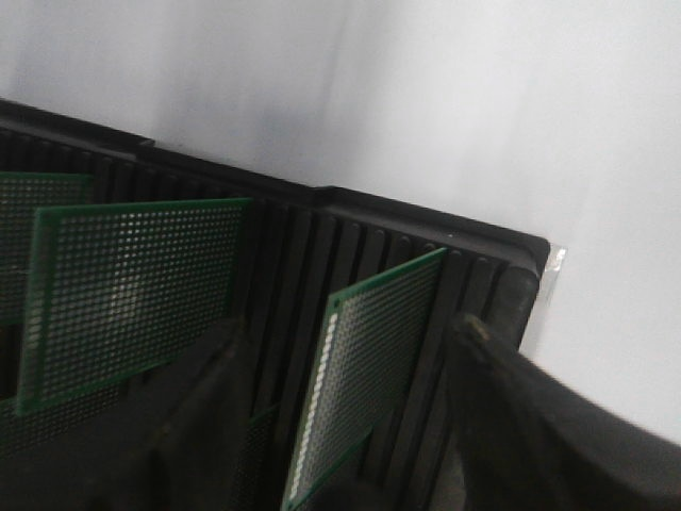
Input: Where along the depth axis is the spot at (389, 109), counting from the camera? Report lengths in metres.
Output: 0.224 m
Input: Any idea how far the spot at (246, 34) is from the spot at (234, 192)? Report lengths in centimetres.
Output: 7.7 cm
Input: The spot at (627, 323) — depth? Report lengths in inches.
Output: 8.4 in
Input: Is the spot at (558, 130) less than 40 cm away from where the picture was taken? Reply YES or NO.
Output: YES
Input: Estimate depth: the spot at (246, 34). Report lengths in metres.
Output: 0.232 m
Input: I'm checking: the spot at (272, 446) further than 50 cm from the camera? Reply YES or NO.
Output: NO
